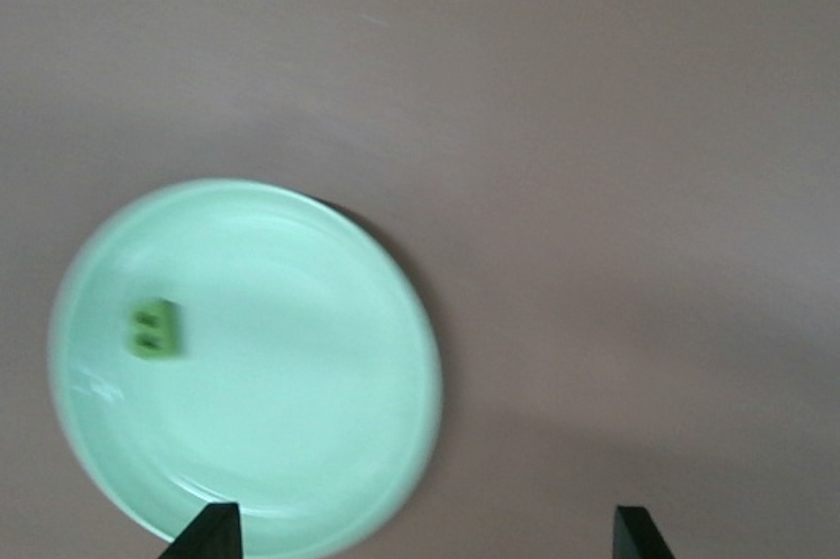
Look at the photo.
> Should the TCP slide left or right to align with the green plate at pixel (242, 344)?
left
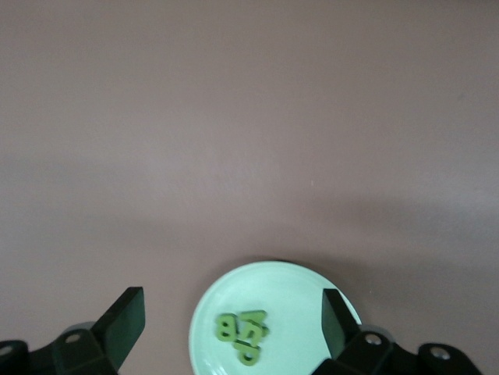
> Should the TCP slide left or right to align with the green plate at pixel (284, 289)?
right
